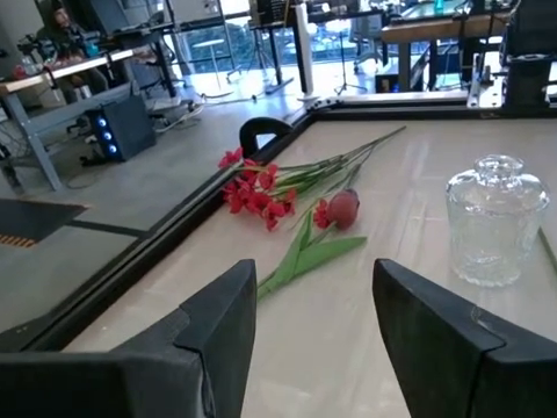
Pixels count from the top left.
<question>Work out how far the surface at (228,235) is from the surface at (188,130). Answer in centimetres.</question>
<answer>~348 cm.</answer>
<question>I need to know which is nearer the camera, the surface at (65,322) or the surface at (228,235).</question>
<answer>The surface at (65,322).</answer>
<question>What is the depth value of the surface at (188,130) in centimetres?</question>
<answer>~373 cm.</answer>
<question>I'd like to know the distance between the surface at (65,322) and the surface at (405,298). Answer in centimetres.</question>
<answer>~35 cm.</answer>
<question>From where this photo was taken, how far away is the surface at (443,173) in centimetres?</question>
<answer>~49 cm.</answer>
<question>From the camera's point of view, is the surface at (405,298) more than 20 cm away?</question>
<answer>No.</answer>
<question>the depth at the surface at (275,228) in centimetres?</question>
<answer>~44 cm.</answer>
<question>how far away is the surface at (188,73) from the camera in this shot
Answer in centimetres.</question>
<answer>~478 cm.</answer>
